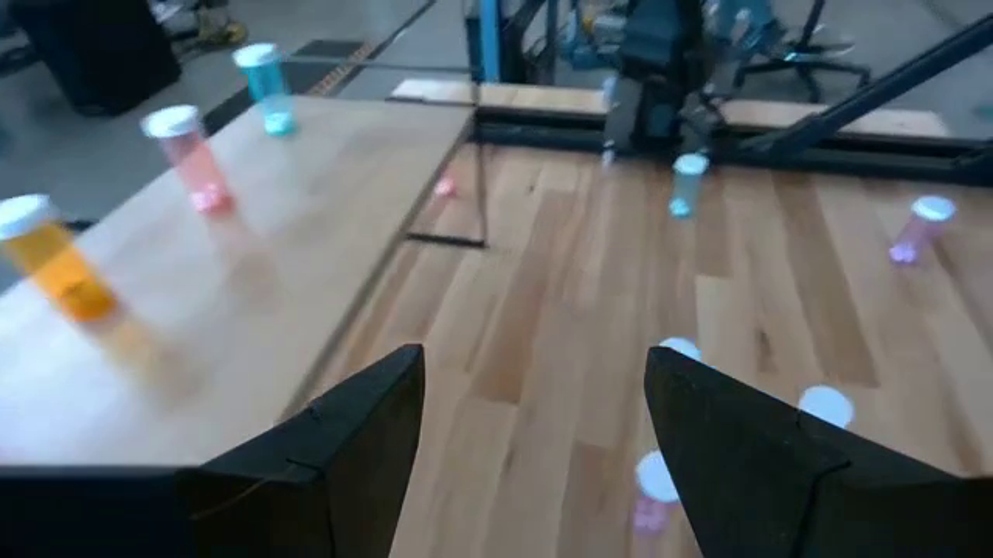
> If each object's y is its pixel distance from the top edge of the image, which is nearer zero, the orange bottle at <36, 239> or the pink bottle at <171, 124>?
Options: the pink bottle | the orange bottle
the pink bottle
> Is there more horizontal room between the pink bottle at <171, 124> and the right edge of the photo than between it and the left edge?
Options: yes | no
yes
